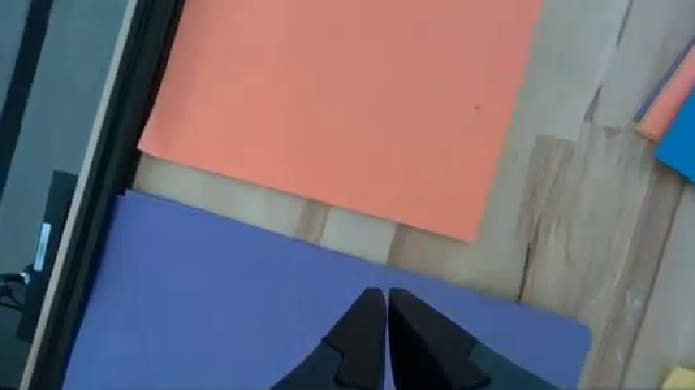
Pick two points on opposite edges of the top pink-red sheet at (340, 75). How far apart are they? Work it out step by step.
Real size ≈ 23.0 cm
Endpoints: (178, 32), (510, 122)
Size in the image = √((510 - 178)² + (122 - 32)²) = 344 px
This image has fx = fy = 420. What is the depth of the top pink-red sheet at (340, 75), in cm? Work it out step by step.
Depth = focal length · real size / size in the image = 420 · 23.0 / 344 = 28.1 cm
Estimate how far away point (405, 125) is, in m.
0.263
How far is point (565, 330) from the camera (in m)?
0.236
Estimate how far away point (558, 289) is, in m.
0.244
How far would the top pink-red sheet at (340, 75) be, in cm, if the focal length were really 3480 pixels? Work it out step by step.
Depth = focal length · real size / size in the image = 3480 · 23.0 / 344 = 232.7 cm
